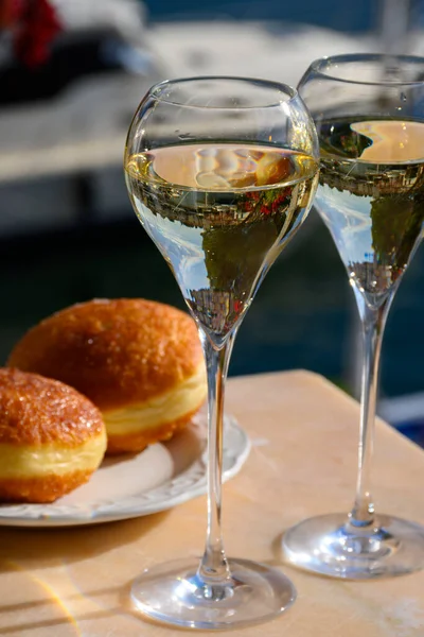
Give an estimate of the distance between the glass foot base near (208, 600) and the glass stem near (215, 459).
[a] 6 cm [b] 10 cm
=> [a] 6 cm
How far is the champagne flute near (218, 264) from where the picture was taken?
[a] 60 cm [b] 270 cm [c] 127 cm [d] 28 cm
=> [a] 60 cm
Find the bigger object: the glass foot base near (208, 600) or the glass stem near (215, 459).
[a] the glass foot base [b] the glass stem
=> [b] the glass stem
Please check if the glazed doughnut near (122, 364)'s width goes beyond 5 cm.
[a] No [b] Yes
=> [b] Yes
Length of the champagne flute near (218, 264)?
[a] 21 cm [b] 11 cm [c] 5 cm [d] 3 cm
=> [a] 21 cm
